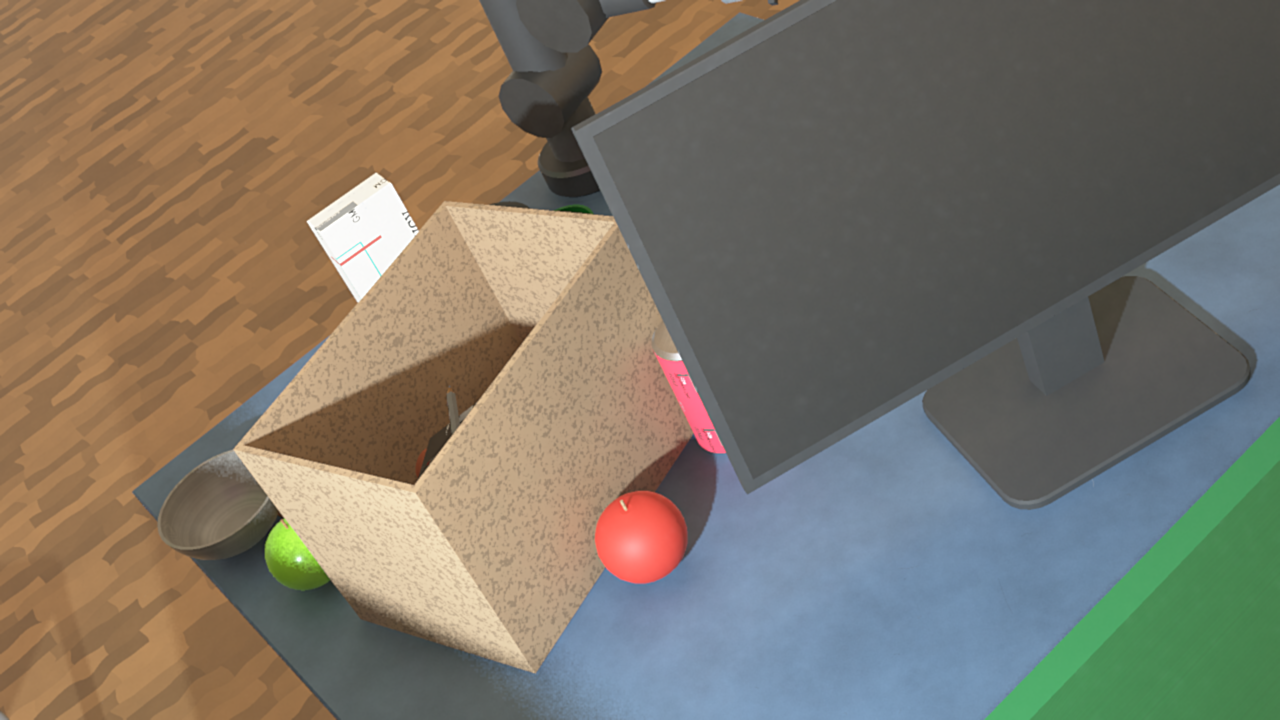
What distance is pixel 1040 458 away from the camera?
1285mm

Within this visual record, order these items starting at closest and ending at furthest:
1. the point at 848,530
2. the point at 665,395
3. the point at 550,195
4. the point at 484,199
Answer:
the point at 848,530 → the point at 665,395 → the point at 550,195 → the point at 484,199

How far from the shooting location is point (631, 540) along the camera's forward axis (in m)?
1.31

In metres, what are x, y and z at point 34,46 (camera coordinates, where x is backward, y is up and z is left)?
(-5.088, 0.960, 1.854)

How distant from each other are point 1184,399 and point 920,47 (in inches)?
14.80

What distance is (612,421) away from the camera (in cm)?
136.4

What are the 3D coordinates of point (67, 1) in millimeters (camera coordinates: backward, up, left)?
(-5265, 1136, 1814)

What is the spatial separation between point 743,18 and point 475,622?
0.92m

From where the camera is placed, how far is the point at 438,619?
1347 mm

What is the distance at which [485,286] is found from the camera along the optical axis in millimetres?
1509

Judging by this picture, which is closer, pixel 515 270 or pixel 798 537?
pixel 798 537

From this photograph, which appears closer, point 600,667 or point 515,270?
point 600,667

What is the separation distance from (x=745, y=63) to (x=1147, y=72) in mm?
319

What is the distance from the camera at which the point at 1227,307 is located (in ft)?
4.41

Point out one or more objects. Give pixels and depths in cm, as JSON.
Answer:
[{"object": "monitor", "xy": [947, 222], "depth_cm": 118.6}]

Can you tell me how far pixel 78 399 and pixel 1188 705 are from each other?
294.9 centimetres

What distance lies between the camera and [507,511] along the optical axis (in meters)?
1.27

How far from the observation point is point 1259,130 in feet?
4.10
